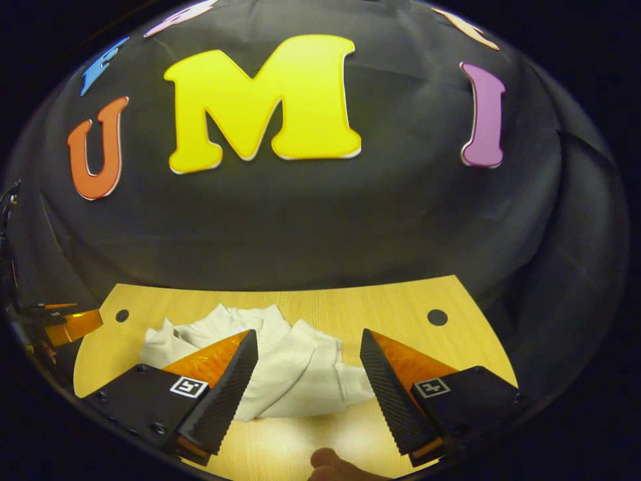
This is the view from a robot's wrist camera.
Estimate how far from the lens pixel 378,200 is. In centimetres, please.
34.8 centimetres.
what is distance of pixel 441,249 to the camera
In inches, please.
16.8 inches.
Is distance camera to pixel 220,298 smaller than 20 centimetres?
No.
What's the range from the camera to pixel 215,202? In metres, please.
0.336 metres.
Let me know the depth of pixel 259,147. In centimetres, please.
28.9 centimetres.
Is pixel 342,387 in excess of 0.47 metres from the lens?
No.
